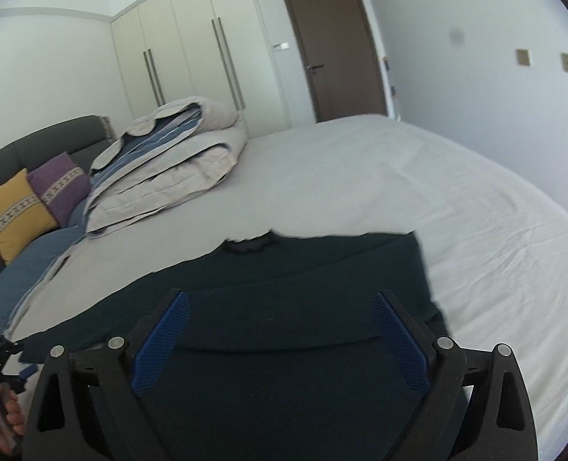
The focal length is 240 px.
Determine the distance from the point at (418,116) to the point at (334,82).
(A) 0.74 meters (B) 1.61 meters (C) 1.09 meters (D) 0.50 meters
C
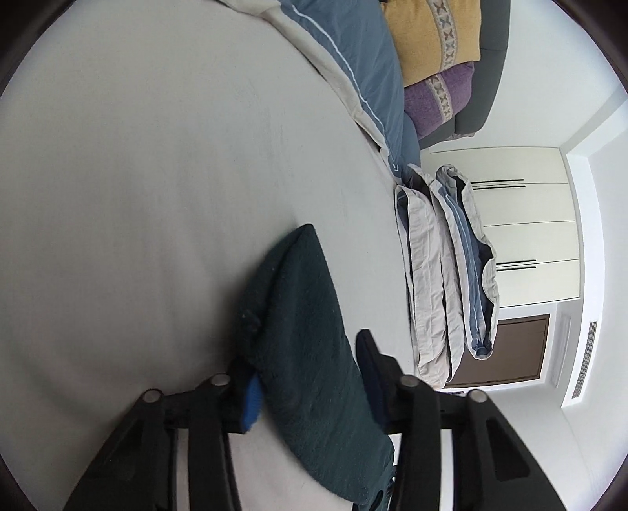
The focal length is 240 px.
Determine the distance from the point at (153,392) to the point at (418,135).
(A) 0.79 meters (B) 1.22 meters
B
